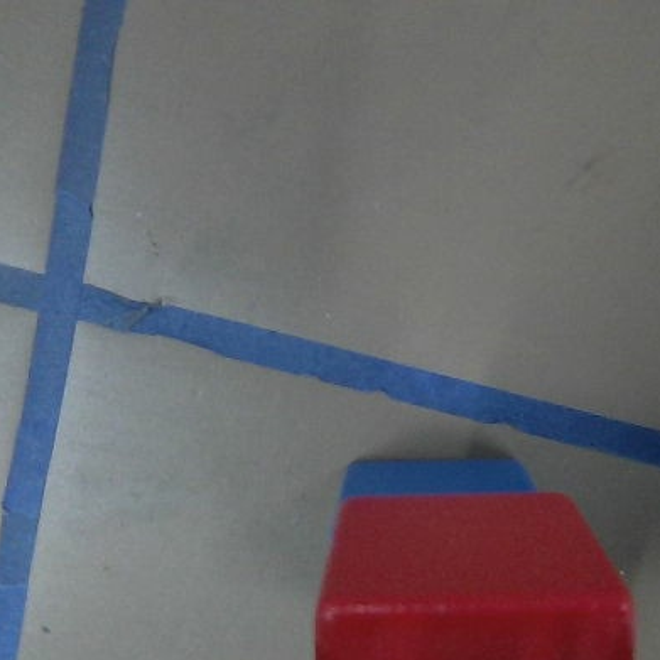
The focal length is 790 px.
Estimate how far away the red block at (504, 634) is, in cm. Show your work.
True span ≈ 4.9 cm
Edges: (316, 634), (633, 634)
Span in the image = 633 - 316 = 317 px
Depth = focal length * true span / span in the image = 790 * 4.9 / 317 = 12.2 cm
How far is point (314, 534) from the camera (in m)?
0.22
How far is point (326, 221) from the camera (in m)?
0.20
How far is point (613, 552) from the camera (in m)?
0.22
